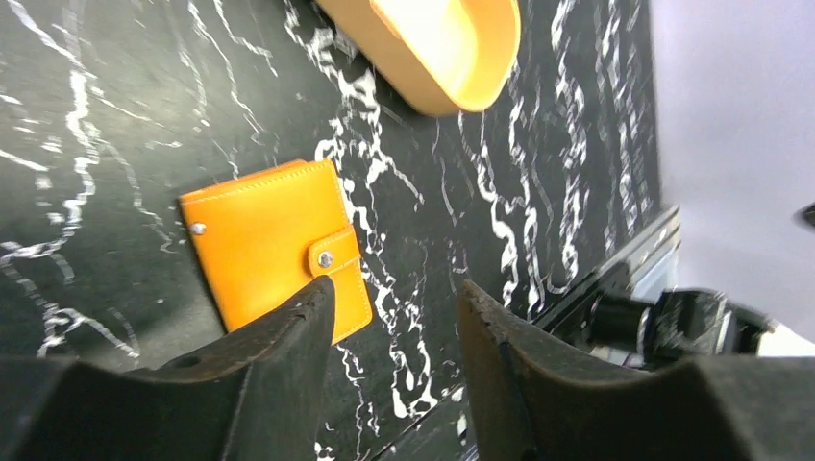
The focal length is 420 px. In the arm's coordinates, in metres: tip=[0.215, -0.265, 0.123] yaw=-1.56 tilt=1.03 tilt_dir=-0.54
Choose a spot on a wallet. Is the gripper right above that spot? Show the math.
Wallet: at (273, 232)
Spot straight below the gripper: (282, 260)
Gap right in the picture: about -0.005 m
Gap up in the picture: about 0.014 m
Picture right, in the arm's axes = (cos(yaw), sin(yaw)) = (cos(-1.56), sin(-1.56)) = (0.011, -1.000)
Picture up, in the arm's axes = (-sin(yaw), cos(yaw)) = (1.000, 0.011)
Move = gap right * picture right + gap up * picture up = -0.005 * (0.011, -1.000) + 0.014 * (1.000, 0.011) = (0.014, 0.005) m
Target = tip + move = (0.215, -0.265) + (0.014, 0.005) = (0.229, -0.260) m
Distance to move = sqrt(0.014^2 + 0.005^2) = 0.015 m
Lined up (within 0.02 m)? 0.015 < 0.02, so yes
